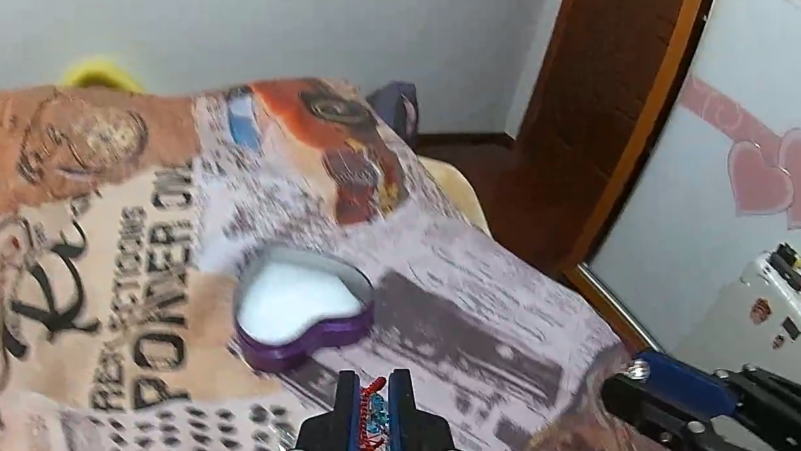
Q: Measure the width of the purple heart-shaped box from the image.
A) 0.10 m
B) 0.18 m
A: A
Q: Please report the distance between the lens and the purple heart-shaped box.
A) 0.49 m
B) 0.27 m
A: B
